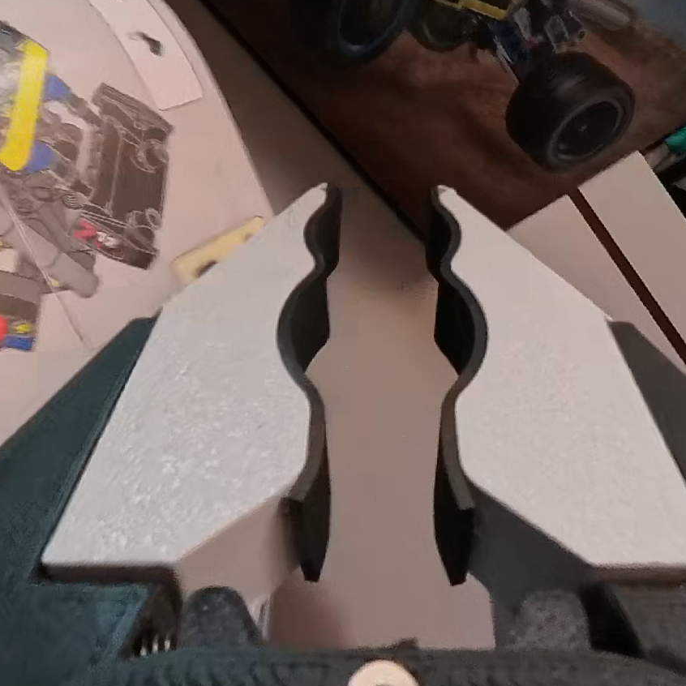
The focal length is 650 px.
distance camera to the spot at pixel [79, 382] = 87mm.
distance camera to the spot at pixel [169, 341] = 92mm.
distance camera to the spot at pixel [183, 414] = 82mm.
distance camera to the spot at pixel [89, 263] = 140mm.
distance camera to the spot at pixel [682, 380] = 83mm.
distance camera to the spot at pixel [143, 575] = 68mm.
